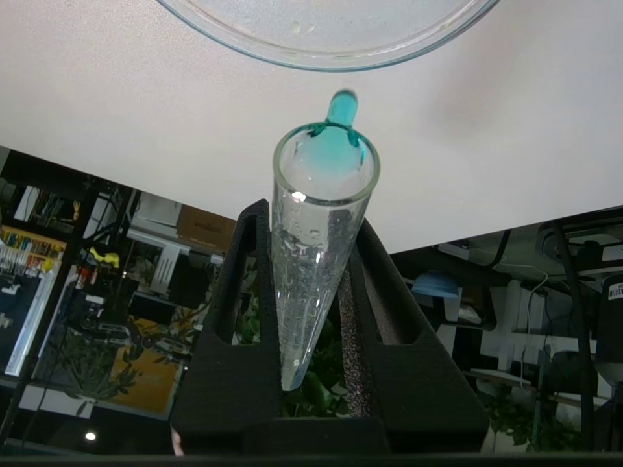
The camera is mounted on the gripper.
From this vantage point, how far off is the point at (505, 397)? In metres, please. Format: JSON
Answer: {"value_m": 3.23}
Need to know the nearer one: the point at (600, 126) or the point at (174, 263). Format: JSON
Answer: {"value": "point at (600, 126)"}
Would you say the point at (552, 397) is behind the point at (587, 222), depth-wise, from the camera's view? Format: JSON
Answer: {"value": true}
How much distance separates the camera from the point at (459, 305)? In metres, please. Format: JSON
Answer: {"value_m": 2.46}
At what distance from the camera does the point at (149, 286) appear? In metres, please. Format: JSON
Answer: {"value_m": 2.70}
